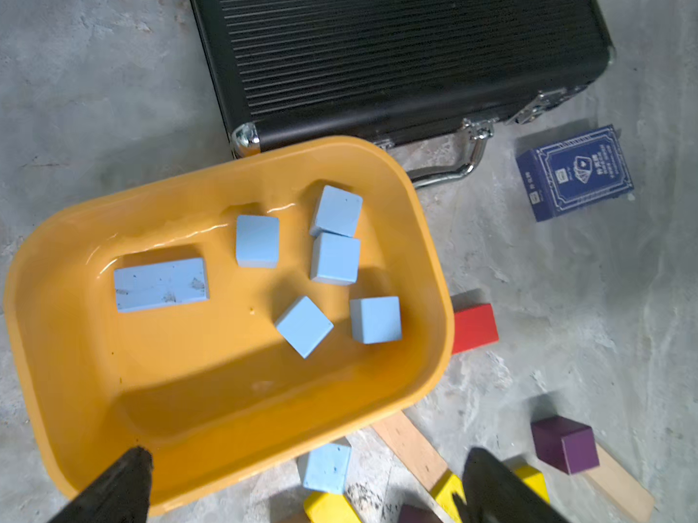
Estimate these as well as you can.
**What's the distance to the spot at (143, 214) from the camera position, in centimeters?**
~19.2 centimeters

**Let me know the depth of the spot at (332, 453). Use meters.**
~0.222 meters

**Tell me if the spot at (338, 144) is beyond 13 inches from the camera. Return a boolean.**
False

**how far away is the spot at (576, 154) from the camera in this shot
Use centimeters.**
~32.4 centimeters

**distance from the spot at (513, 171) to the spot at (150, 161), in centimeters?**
~31.8 centimeters

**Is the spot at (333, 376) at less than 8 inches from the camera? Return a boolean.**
False

